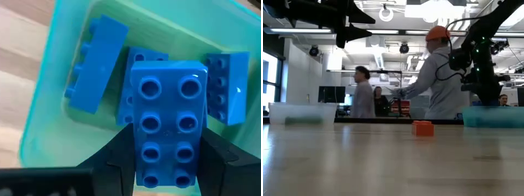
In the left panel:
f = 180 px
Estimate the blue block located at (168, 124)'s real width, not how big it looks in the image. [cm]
3.2 centimeters wide.
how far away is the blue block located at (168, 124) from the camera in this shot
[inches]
It's about 3.3 inches away.
